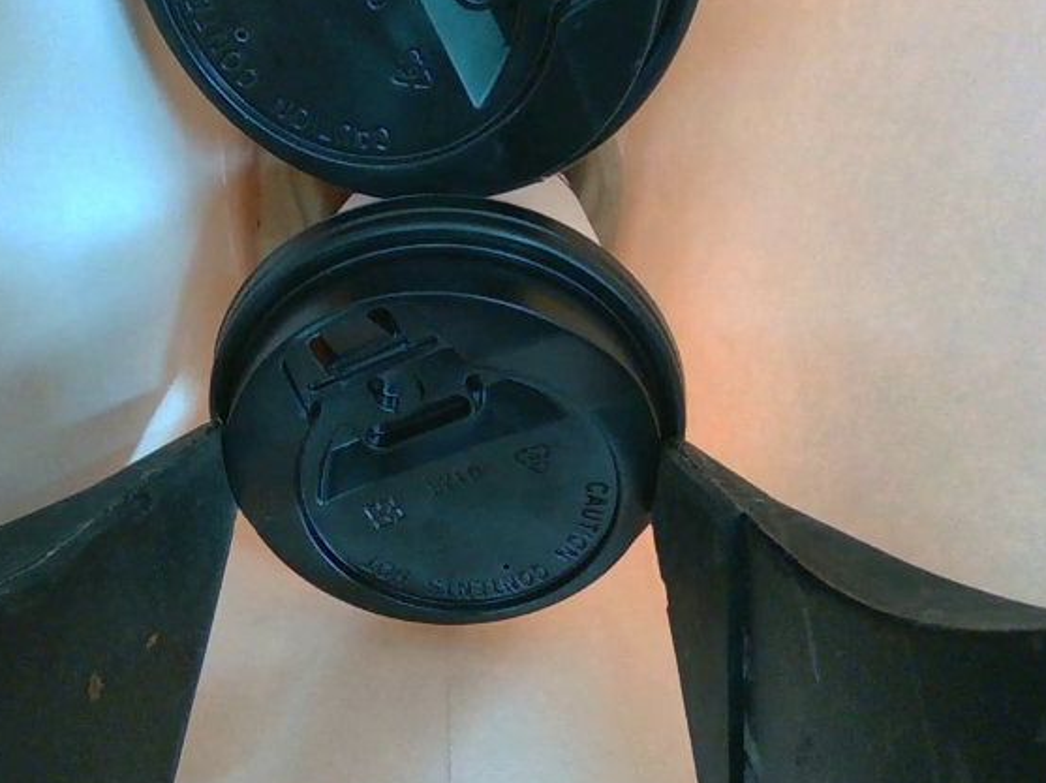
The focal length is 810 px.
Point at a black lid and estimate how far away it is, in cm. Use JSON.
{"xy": [446, 376], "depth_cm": 12.9}
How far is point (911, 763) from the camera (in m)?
0.061
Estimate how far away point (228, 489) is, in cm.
14.0
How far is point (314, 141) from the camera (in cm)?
14.7
